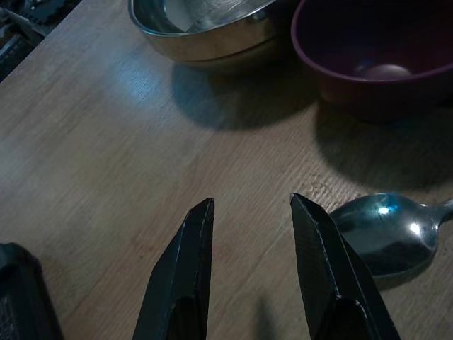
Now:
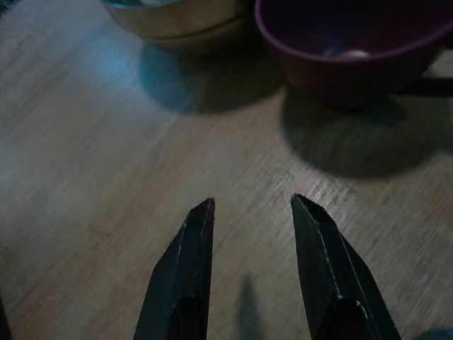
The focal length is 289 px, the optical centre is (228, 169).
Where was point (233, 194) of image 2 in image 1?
[271, 207]
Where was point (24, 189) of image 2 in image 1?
[69, 205]
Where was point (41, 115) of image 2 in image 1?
[80, 135]
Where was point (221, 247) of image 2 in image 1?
[262, 259]
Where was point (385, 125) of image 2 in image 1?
[421, 136]
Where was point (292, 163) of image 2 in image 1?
[328, 176]
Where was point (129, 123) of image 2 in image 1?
[165, 141]
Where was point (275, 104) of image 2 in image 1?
[308, 118]
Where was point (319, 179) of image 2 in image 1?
[357, 192]
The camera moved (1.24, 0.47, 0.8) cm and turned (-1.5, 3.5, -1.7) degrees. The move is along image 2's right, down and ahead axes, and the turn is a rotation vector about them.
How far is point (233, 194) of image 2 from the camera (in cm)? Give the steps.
Match in image 1: (271, 207)
Lens distortion: small
With the camera's turn undone = (271, 207) rotated by (1.5, -3.5, 1.7) degrees = (252, 200)
Shift in x = 252 - 233 = 19 px
Pixels from centre = 252 - 228 = 24 px
Depth = (focal length · move right - pixels from centre · move ahead) / shift = (289 · 1.24 - 24 · 0.8) / 19 = (358.36 - 19.2) / 19 = 339.16 / 19 = 17.9 cm
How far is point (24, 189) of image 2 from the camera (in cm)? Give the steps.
Match in image 1: (69, 205)
Lens distortion: small
With the camera's turn undone = (69, 205) rotated by (1.5, -3.5, 1.7) degrees = (45, 193)
Shift in x = 45 - 24 = 21 px
Pixels from centre = 45 - 228 = -183 px
Depth = (focal length · move right - pixels from centre · move ahead) / shift = (289 · 1.24 - (-183) · 0.8) / 21 = (358.36 - (-146.4)) / 21 = 504.76 / 21 = 24.0 cm
